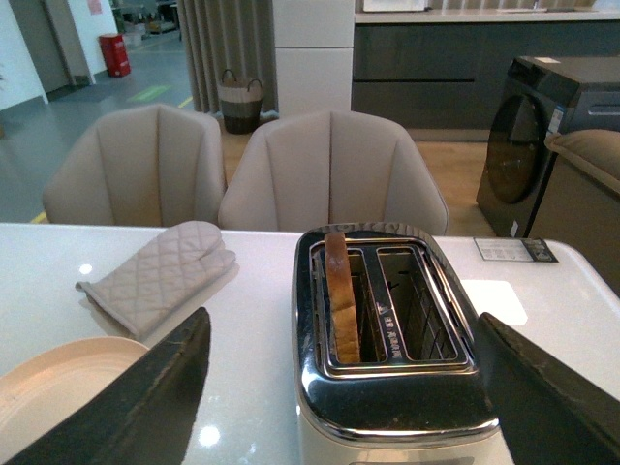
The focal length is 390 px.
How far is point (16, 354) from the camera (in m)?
0.523
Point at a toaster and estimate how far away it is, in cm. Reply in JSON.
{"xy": [391, 383], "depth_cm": 26.7}
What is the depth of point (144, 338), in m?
0.539
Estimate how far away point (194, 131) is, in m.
0.926
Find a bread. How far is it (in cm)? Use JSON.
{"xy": [340, 295], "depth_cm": 31.4}
